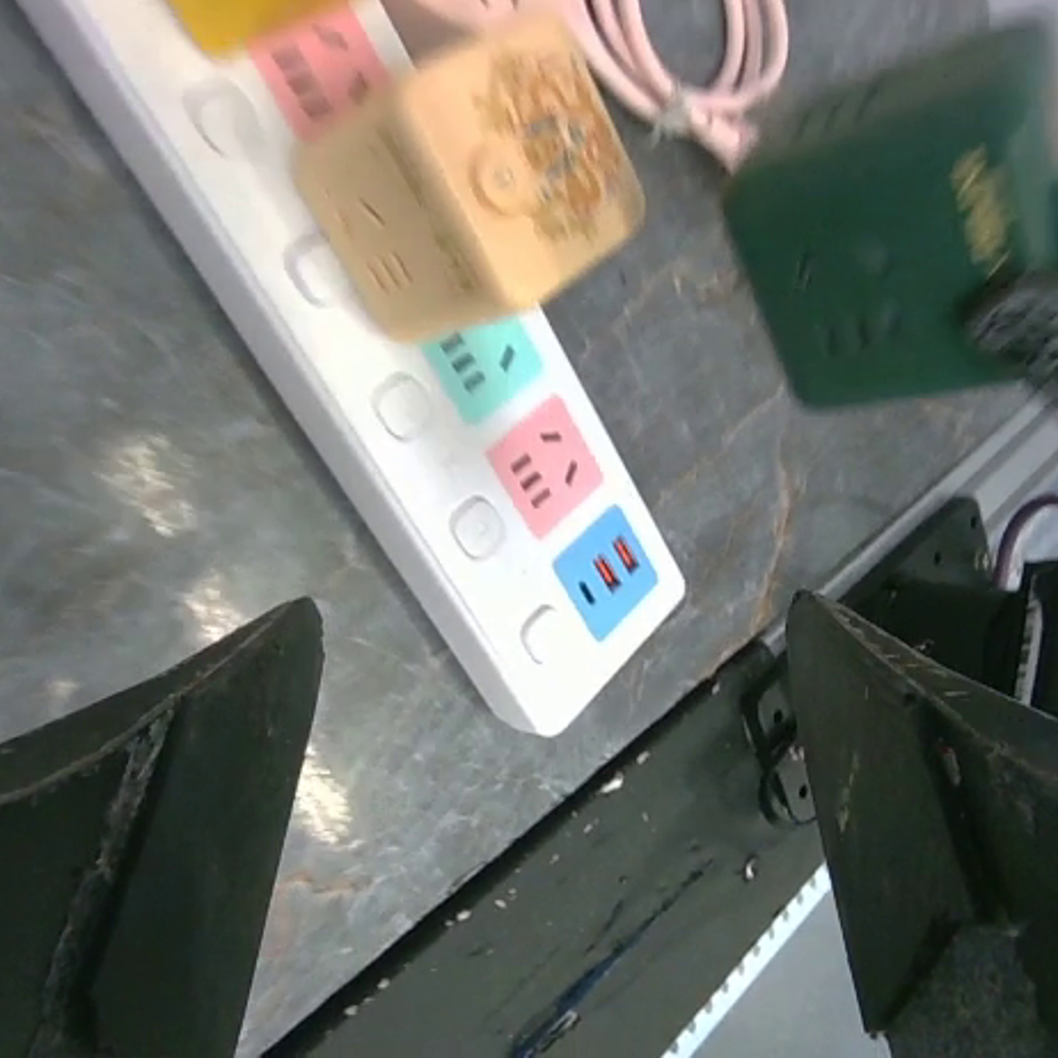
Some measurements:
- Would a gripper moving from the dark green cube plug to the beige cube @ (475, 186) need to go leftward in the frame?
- Yes.
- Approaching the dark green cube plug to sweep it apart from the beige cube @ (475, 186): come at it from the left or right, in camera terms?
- Left.
